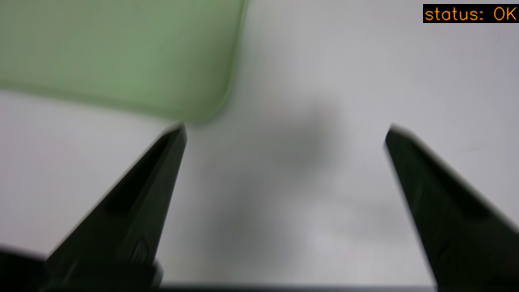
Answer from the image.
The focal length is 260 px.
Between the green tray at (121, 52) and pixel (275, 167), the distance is 17.2 cm.
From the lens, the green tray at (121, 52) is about 23.5 cm away.
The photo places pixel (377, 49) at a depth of 21.7 cm.
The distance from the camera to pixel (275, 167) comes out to 22.0 cm.
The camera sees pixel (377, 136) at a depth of 21.4 cm.
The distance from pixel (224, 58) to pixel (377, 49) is 12.9 cm.
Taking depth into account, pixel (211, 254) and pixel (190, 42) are 18.4 cm apart.
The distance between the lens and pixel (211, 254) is 22.2 cm.
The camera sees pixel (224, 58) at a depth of 22.7 cm.
